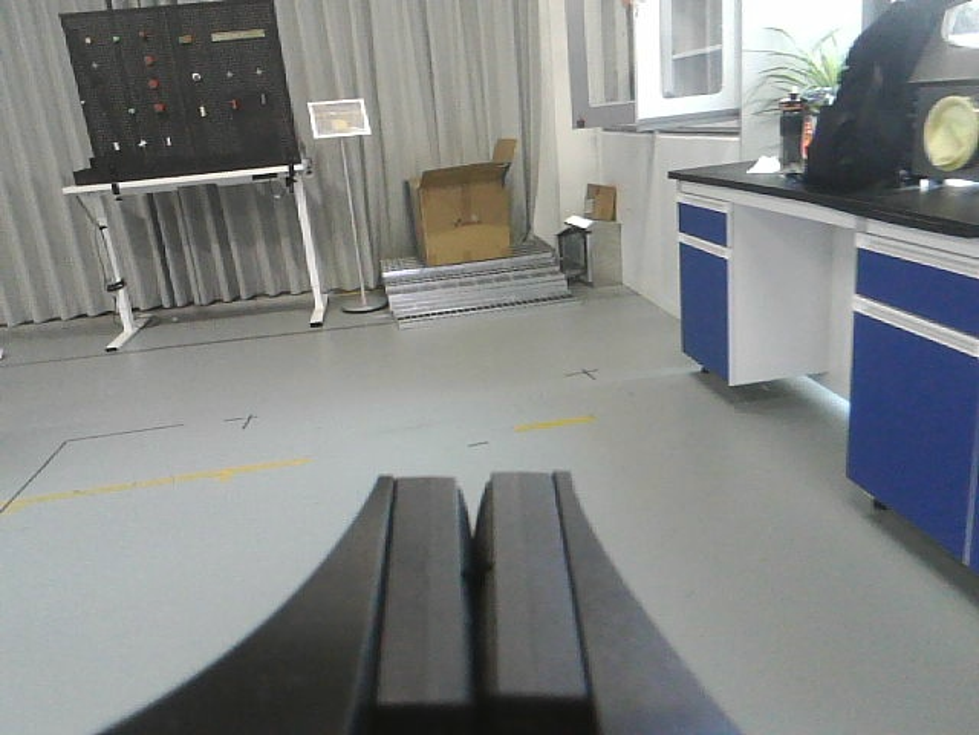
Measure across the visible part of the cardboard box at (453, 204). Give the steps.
Physical size ≈ 52.7 cm
Edges: (414, 209), (508, 198)
Size in the image = sqrt((508 - 414)^2 + (209 - 198)^2) = 95 px
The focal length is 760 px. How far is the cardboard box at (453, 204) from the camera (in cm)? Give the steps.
Depth = focal length * physical size / size in the image = 760 * 52.7 / 95 = 421.6 cm
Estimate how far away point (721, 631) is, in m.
1.506
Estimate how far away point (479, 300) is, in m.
4.071
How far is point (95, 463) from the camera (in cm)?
256.9
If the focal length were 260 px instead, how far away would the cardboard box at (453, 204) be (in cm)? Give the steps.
Depth = focal length * physical size / size in the image = 260 * 52.7 / 95 = 144.2 cm
